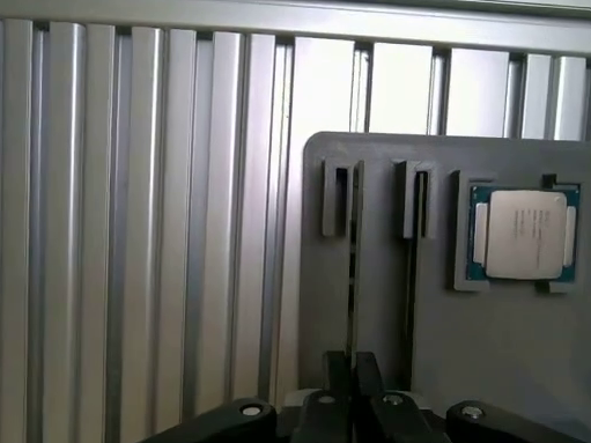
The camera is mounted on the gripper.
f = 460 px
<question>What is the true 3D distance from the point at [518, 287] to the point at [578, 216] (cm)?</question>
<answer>Approximately 4.4 cm</answer>
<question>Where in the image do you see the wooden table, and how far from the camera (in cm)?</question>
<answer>No wooden table in view, so I can't say.</answer>
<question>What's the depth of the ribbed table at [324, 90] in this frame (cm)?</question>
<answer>Approximately 22.8 cm</answer>
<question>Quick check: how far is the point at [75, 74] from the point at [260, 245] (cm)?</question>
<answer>Approximately 12.4 cm</answer>
